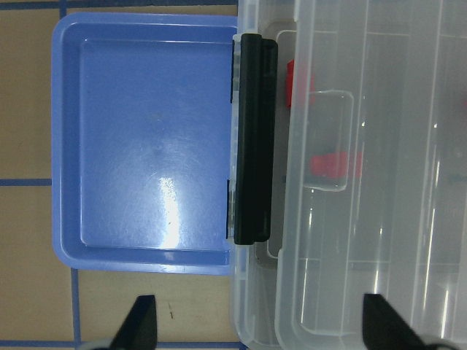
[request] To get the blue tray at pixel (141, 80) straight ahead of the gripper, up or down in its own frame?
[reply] Go up.
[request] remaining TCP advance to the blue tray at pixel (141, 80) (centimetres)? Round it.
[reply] 31 centimetres ahead.
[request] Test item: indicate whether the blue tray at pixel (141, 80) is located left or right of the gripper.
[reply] Left!
